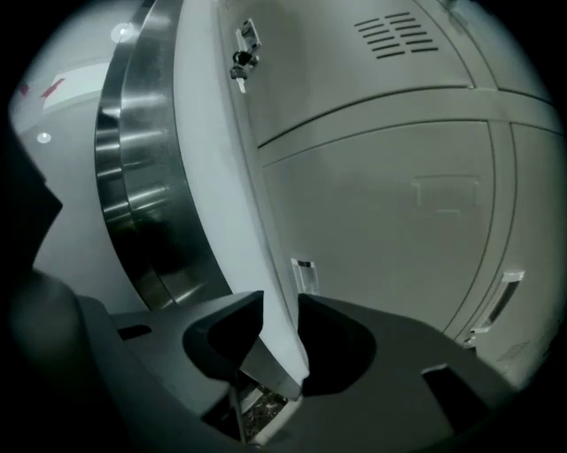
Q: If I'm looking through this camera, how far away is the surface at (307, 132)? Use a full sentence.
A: Along the camera's viewing axis, the surface at (307, 132) is 5 in out.
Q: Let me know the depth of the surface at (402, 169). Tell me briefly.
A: The depth of the surface at (402, 169) is 4 in.
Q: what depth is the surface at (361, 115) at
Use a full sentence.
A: Measured from the camera, the surface at (361, 115) is 4 in away.
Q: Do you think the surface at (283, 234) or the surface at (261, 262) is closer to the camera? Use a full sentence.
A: For the surface at (283, 234) versus the surface at (261, 262), closer to the camera is the surface at (283, 234).
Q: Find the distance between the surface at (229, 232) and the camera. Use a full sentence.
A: The surface at (229, 232) has a depth from the camera of 8 in.
